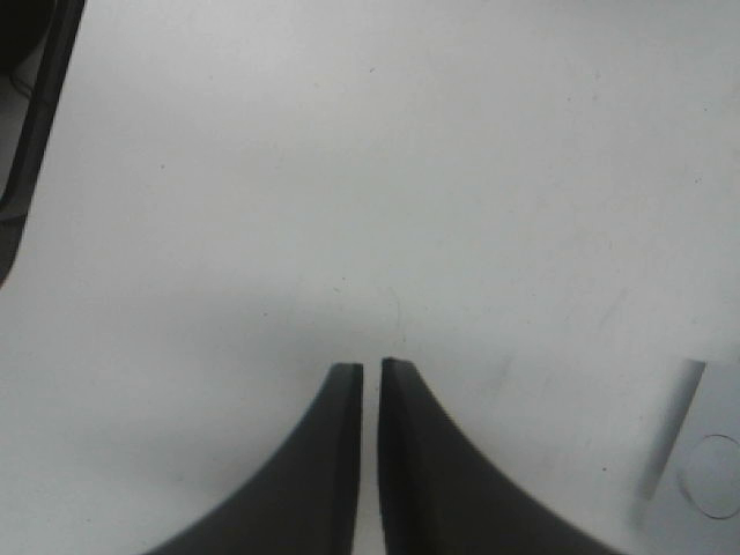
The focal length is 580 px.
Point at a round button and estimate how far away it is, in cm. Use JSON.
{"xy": [710, 476], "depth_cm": 27.3}
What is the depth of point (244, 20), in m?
0.239
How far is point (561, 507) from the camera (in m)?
0.301
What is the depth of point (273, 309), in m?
0.257
